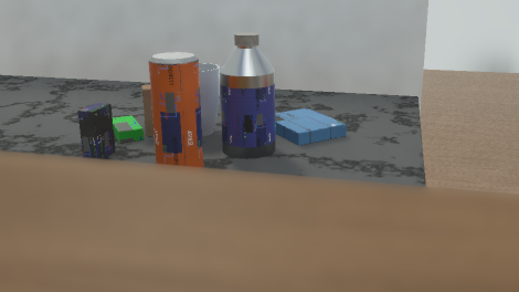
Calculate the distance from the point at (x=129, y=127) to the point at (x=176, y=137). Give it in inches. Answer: ~7 inches
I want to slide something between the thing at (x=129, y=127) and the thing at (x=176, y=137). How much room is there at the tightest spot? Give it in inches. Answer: ~4 inches
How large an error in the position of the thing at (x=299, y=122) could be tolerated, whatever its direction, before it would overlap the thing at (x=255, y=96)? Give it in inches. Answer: ~1 inch
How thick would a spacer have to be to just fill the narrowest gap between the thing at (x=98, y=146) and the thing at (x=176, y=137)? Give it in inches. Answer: ~3 inches
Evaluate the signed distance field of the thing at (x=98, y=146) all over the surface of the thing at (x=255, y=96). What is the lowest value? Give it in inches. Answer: ~5 inches
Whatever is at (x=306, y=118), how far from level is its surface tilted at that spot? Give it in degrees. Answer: ~0 degrees
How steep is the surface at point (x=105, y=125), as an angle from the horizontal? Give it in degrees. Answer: ~90 degrees
